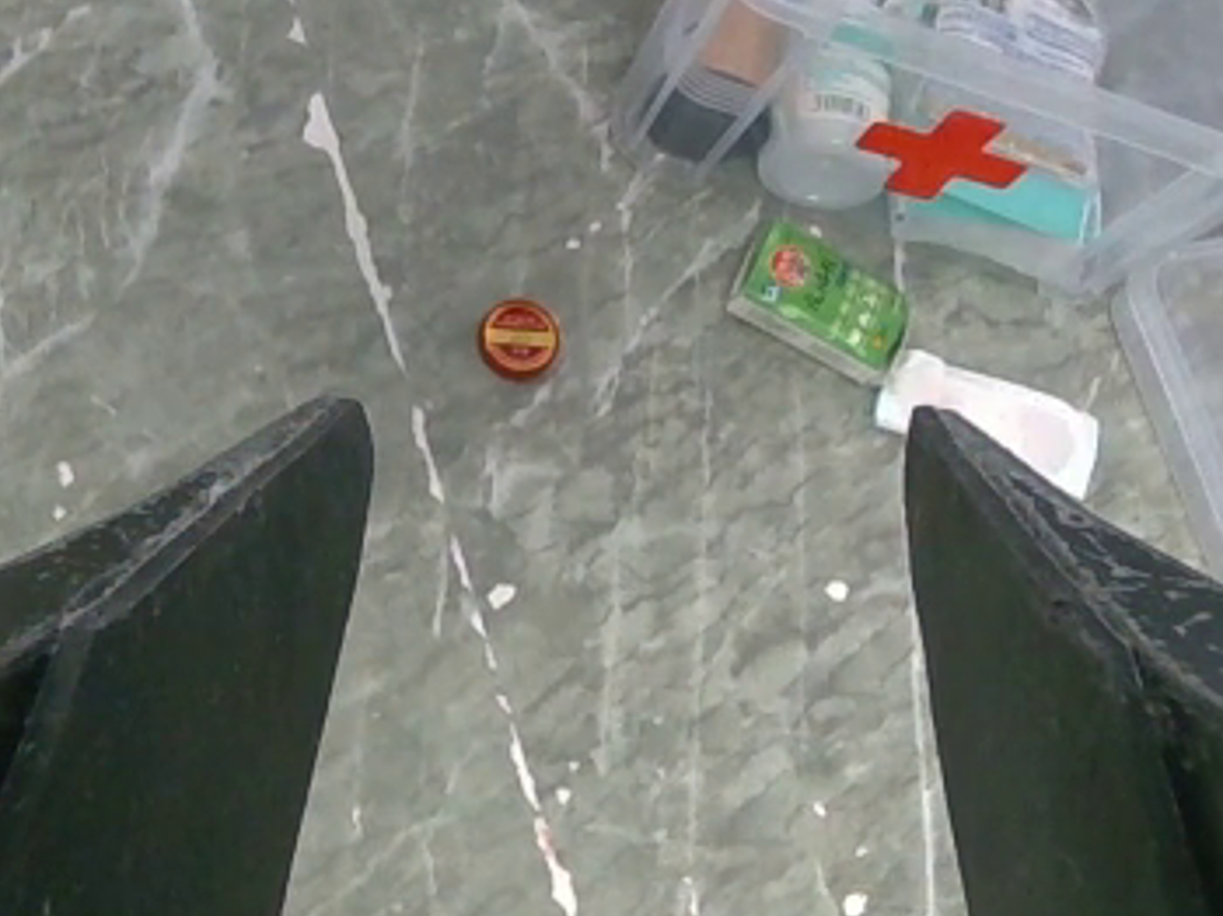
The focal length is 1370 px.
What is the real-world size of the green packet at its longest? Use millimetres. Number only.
59
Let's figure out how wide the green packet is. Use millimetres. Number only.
36
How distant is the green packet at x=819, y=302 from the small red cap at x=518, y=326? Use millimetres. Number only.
103
